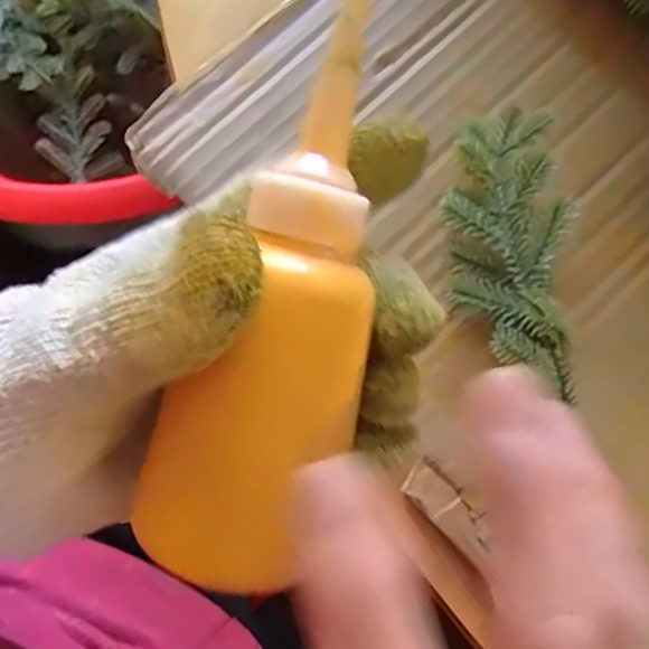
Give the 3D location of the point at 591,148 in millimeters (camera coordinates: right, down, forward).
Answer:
(112, -74, 272)

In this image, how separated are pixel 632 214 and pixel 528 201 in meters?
0.054

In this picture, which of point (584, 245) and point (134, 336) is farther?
point (584, 245)

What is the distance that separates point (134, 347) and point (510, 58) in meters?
0.219

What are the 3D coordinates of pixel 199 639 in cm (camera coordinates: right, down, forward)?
(-6.9, 17.3, 35.7)

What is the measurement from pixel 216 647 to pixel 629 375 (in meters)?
0.264

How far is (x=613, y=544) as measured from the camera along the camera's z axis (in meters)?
0.143

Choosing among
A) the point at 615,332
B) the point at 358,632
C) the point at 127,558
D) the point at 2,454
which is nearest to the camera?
the point at 358,632

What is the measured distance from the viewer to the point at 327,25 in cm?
28.2

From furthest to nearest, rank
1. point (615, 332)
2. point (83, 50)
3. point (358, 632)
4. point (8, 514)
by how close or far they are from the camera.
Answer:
point (83, 50) > point (615, 332) > point (8, 514) > point (358, 632)

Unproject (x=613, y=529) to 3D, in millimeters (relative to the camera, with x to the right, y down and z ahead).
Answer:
(65, 46, 145)

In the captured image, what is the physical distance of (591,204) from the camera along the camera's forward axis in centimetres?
26.6

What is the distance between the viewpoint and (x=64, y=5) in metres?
0.526

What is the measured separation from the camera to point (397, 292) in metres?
0.173

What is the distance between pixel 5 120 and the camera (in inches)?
20.83

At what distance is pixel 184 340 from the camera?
13.7 cm

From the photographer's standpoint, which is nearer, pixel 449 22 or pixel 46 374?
pixel 46 374

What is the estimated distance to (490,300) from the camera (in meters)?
0.238

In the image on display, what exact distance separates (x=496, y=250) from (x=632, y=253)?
2.59 inches

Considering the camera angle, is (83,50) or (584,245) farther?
(83,50)

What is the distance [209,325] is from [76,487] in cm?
7.5

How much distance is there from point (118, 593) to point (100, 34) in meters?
0.408

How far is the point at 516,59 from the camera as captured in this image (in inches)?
10.96
